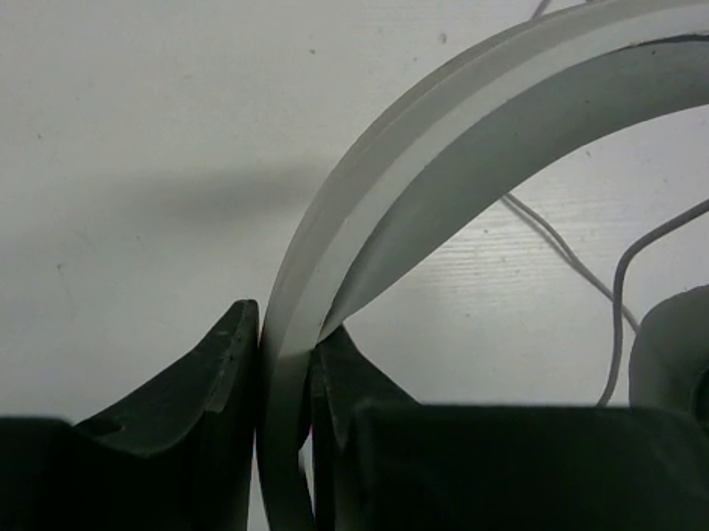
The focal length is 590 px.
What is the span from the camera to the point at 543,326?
1.487 ft

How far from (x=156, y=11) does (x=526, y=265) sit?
1.075ft

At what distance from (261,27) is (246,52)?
21 millimetres

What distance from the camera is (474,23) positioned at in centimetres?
44.6

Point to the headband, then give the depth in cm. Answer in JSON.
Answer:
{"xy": [500, 76], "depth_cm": 10.4}

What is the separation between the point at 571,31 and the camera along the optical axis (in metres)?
0.107

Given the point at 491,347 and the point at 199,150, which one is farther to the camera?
the point at 491,347

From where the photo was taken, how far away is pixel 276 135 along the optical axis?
0.422m

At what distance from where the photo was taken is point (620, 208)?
46.3 cm

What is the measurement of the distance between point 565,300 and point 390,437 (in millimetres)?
450

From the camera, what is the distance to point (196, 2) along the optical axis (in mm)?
413

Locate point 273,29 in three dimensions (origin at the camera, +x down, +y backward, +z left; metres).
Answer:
(-0.172, -0.422, 0.059)

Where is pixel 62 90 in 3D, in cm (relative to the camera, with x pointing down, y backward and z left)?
(-12.4, -39.8, 20.6)

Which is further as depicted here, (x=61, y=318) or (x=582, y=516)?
(x=61, y=318)

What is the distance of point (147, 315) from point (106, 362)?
43mm

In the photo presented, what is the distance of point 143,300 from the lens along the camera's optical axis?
407mm

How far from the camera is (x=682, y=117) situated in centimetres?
47.2

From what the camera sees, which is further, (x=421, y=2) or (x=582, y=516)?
(x=421, y=2)
